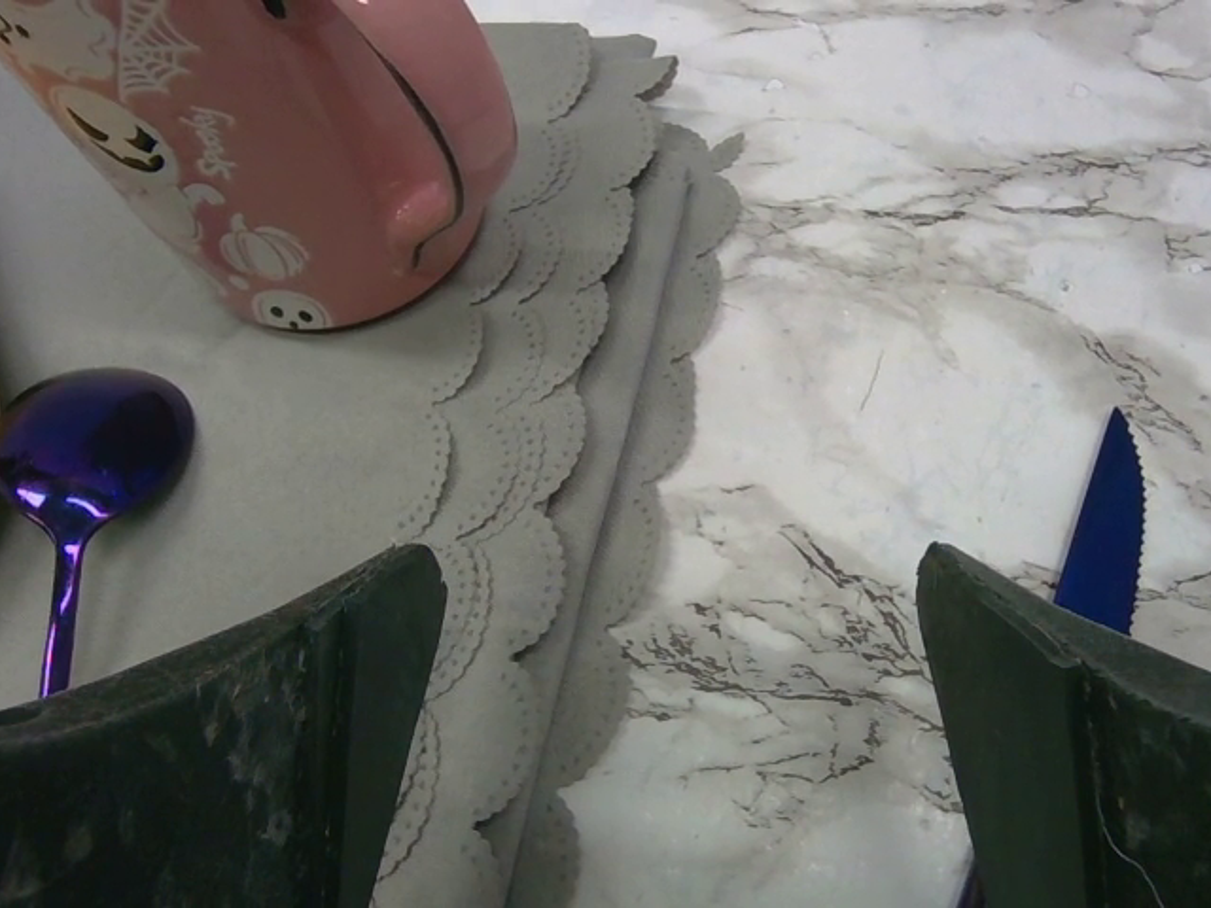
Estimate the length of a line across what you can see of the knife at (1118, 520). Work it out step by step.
Real size ≈ 1.6 cm
Opposite edges: (1080, 510), (1144, 528)
Apparent size = √((1144 − 1080)² + (528 − 510)²) = 66 px
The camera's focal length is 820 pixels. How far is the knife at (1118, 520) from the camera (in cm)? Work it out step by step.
Depth = focal length × real size / apparent size = 820 × 1.6 / 66 = 19.9 cm
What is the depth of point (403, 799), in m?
0.168
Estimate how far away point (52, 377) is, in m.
0.220
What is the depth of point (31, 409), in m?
0.198
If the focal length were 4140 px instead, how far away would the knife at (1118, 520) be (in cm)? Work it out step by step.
Depth = focal length × real size / apparent size = 4140 × 1.6 / 66 = 100.4 cm
